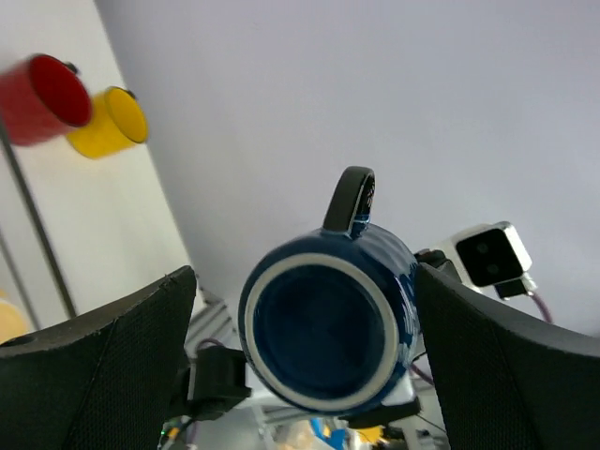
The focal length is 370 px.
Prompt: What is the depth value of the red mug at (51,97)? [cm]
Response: Approximately 46.8 centimeters.

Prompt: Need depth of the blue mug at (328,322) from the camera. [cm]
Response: Approximately 15.8 centimeters.

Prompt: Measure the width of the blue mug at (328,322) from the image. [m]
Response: Approximately 0.098 meters.

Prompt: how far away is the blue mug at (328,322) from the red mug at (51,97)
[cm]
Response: Approximately 50.3 centimeters.

